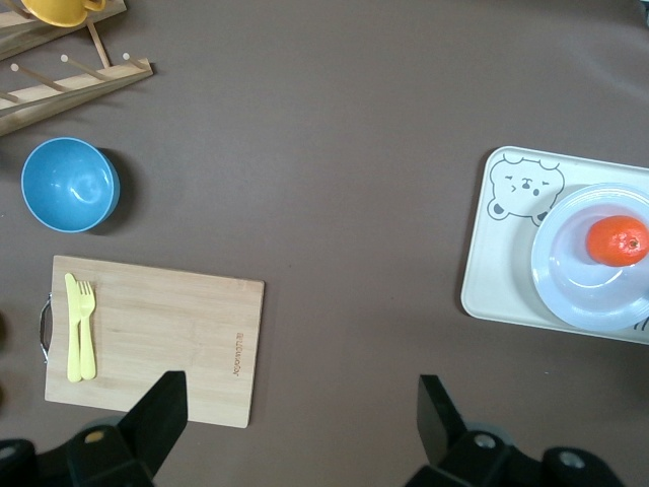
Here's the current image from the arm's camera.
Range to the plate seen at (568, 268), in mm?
603 millimeters
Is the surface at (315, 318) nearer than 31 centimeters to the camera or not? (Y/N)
N
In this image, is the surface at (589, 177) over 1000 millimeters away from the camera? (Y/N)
N
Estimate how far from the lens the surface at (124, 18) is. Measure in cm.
58.6 centimeters
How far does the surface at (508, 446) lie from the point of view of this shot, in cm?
10.4 centimeters
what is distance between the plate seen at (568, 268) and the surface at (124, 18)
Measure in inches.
30.6 inches
